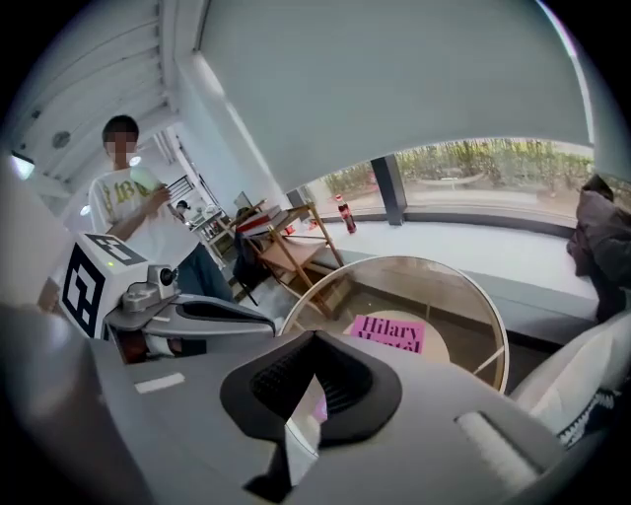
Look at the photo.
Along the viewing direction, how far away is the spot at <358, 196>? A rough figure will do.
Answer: That's 39 inches.
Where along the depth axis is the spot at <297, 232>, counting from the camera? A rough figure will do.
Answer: It's 51 inches away.
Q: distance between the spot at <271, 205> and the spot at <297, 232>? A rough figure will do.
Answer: roughly 13 inches
